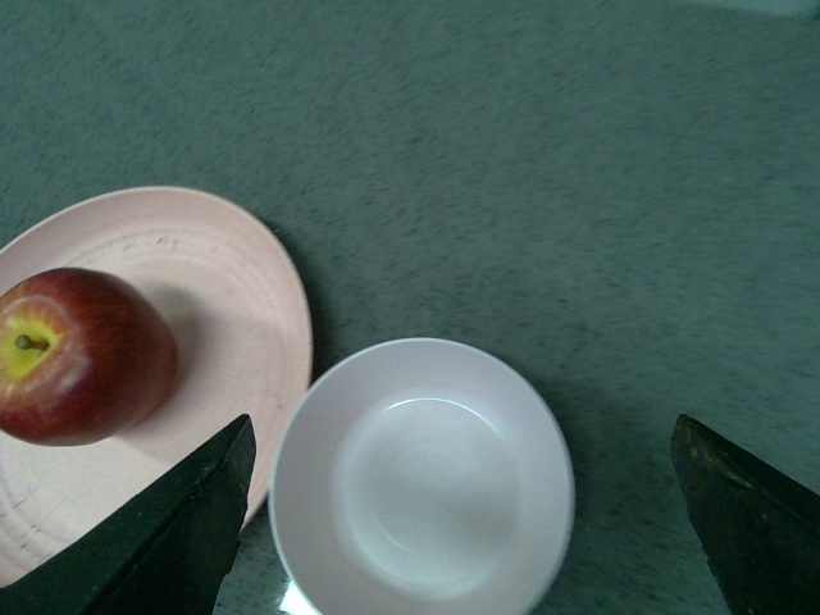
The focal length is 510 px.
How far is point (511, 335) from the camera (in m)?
0.268
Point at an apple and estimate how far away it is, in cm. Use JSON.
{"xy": [86, 346], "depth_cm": 21.0}
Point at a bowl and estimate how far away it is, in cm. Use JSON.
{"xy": [423, 492], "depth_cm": 24.1}
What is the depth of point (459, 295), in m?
0.281
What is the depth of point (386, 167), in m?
0.320
